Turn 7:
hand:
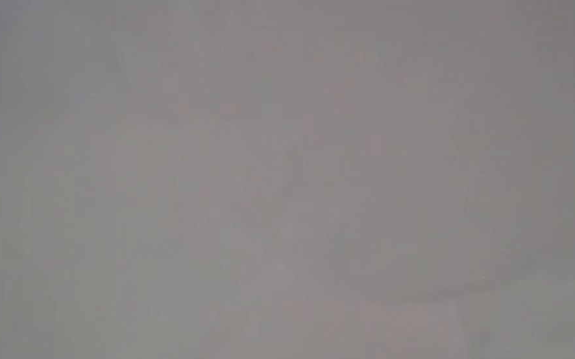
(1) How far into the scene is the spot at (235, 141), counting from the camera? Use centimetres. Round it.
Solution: 23 cm
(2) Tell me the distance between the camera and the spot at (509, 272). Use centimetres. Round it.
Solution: 16 cm
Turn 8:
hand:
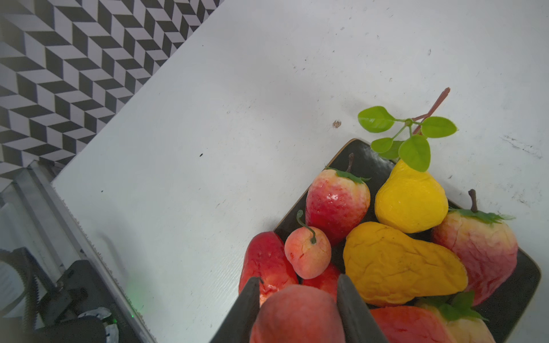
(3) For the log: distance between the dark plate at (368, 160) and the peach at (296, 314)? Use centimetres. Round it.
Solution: 18 cm
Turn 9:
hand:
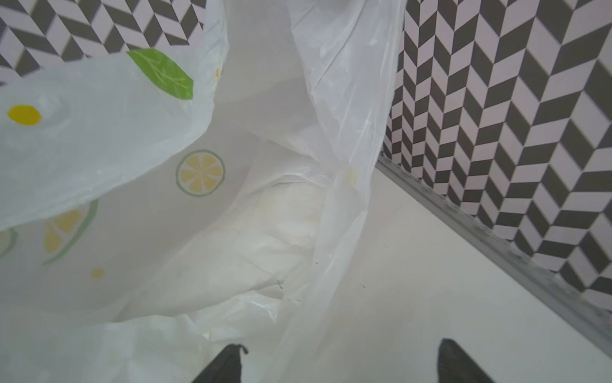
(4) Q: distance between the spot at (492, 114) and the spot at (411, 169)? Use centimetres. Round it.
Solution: 17 cm
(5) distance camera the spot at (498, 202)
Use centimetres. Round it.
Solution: 30 cm
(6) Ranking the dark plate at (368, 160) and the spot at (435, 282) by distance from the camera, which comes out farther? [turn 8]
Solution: the dark plate at (368, 160)
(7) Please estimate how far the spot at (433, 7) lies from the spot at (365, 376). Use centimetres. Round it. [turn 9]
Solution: 33 cm
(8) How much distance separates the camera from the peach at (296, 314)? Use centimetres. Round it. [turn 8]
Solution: 8 cm
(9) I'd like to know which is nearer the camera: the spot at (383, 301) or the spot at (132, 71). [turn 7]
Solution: the spot at (383, 301)
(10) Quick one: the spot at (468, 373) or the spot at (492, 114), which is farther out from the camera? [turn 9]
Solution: the spot at (492, 114)
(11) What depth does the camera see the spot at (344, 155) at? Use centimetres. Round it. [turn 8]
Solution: 23 cm
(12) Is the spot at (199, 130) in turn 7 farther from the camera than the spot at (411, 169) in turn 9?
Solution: no
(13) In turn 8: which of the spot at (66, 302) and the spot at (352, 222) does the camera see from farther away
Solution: the spot at (66, 302)
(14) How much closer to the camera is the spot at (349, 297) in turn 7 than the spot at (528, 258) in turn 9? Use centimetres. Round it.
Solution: 11 cm
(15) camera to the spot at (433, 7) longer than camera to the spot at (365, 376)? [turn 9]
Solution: yes
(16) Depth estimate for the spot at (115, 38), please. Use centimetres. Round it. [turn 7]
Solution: 28 cm
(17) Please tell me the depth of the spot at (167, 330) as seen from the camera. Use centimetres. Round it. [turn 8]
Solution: 22 cm
